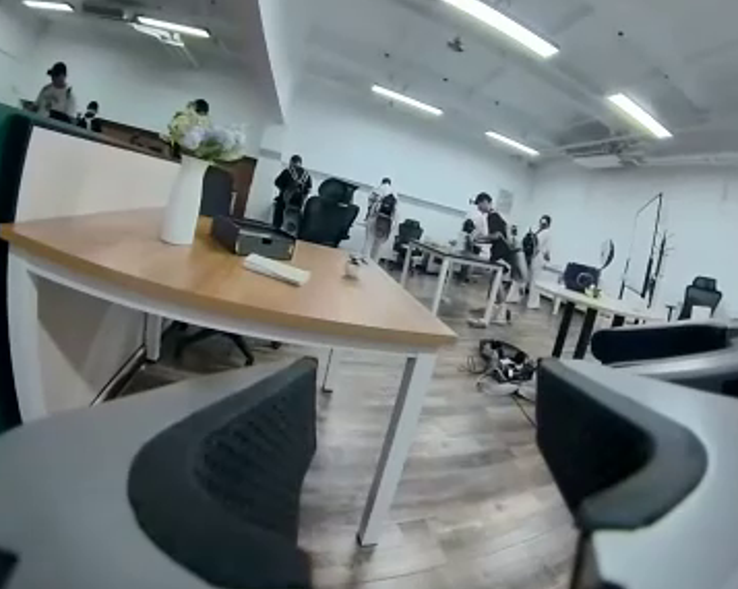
(1) Which one's further back, the spot at (387, 83) or the spot at (418, 168)?
Solution: spot at (418, 168)
(2) distance from camera to the spot at (317, 102)? In m, please. A rough figure will do. Digits only.
Solution: 4.9
(3) Of the spot at (228, 83) and the spot at (623, 23), which lies nearer to the camera?
Solution: spot at (623, 23)
(4) Of the spot at (705, 222) and the spot at (369, 102), which sits deeper in the scene?
Solution: spot at (369, 102)
